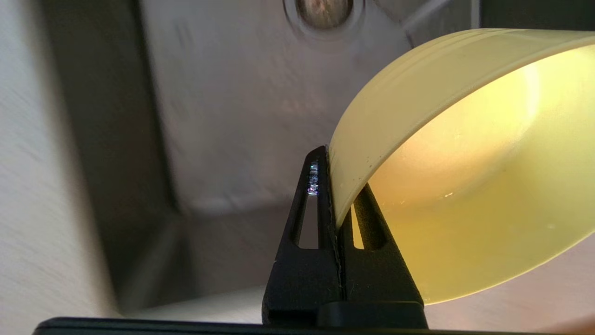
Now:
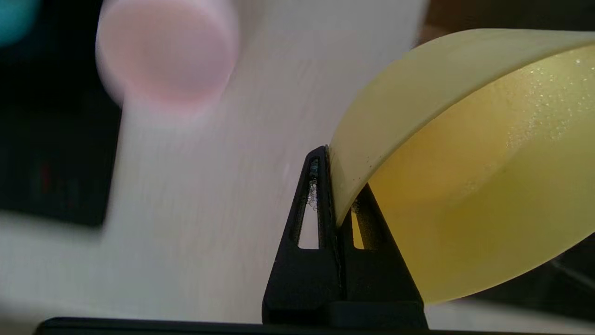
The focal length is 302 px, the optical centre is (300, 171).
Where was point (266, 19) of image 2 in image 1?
out of view
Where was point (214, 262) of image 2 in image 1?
out of view
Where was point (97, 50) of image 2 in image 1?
out of view
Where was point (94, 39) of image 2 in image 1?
out of view
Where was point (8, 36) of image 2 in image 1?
out of view
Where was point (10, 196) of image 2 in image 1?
out of view
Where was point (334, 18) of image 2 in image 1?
out of view
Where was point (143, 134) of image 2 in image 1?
out of view
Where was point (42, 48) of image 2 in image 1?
out of view
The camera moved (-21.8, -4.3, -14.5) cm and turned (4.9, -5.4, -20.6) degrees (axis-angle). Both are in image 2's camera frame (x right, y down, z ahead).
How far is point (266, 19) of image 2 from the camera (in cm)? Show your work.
Same point in image 1: out of view, so can't triangulate
Depth by eye ≈ 31.8 cm
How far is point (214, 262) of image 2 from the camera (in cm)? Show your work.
Same point in image 1: out of view, so can't triangulate
Depth by eye ≈ 34.7 cm
